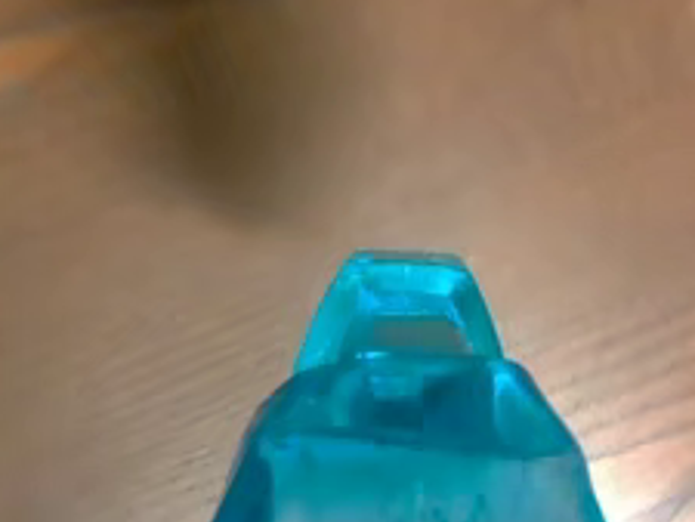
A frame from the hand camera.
The distance between the camera and point (551, 211) comes out to 31cm.
The Euclidean distance from point (535, 341) to point (437, 10) measures 10cm.
The actual distance between point (529, 91) and point (551, 211) is close to 4cm.
The distance from the camera to point (535, 341) is 31cm.
Point (603, 128) appears at a camera distance of 30cm.
Seen from the camera, point (193, 322) lies at a depth of 30cm.
